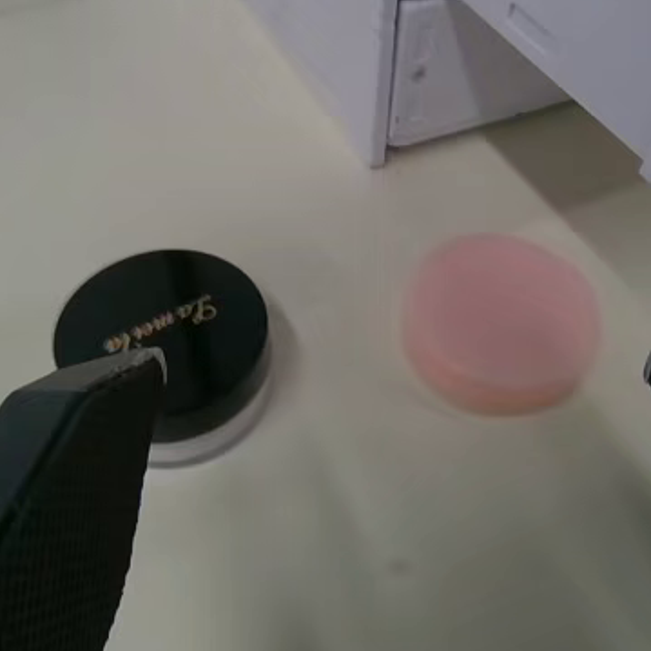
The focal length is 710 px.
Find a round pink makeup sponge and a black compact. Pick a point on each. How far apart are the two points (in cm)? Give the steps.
Round pink makeup sponge: at (499, 320), depth ≈ 21.2 cm
Black compact: at (189, 305), depth ≈ 18.6 cm
Difference across the image ≈ 8.7 cm
Depth difference = 21.2 - 18.6 = 2.6 cm
Straight-line distance = √(difference across the image² + depth difference²) = √(8.7² + 2.6²) = 9.1 cm
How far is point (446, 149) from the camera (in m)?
0.266
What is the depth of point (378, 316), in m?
0.218
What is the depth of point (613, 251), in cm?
23.7
